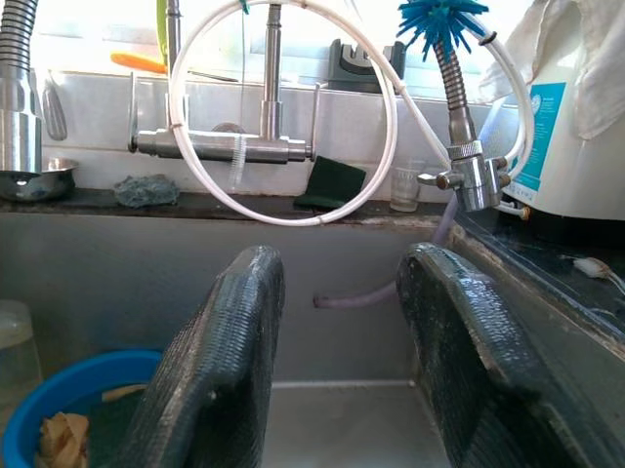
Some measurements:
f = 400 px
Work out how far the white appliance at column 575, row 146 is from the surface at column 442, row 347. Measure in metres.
0.354
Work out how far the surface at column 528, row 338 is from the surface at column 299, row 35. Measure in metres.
0.490
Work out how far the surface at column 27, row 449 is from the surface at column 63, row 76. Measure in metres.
0.360
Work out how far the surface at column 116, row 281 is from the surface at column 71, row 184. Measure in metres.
0.114
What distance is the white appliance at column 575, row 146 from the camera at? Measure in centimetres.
34.5
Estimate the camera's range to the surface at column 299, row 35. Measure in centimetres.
47.5
